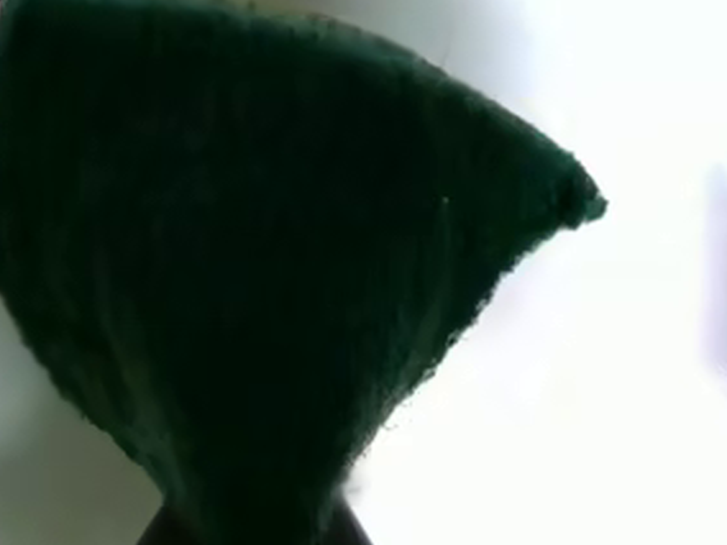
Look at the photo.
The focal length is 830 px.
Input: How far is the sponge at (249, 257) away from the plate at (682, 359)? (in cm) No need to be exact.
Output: The sponge at (249, 257) and the plate at (682, 359) sit about 11 centimeters from each other.
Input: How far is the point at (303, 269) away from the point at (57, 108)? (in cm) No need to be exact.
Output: The point at (303, 269) and the point at (57, 108) sit about 3 centimeters from each other.
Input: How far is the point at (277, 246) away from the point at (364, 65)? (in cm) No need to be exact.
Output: The point at (277, 246) and the point at (364, 65) sit about 2 centimeters from each other.
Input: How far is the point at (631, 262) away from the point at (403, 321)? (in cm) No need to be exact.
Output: The point at (631, 262) and the point at (403, 321) sit about 8 centimeters from each other.
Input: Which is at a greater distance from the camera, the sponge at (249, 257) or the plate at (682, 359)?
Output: Between the sponge at (249, 257) and the plate at (682, 359), the one lying at greater depth is the plate.
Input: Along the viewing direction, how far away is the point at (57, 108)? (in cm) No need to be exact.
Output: The point at (57, 108) appears at a camera distance of 7 centimeters.
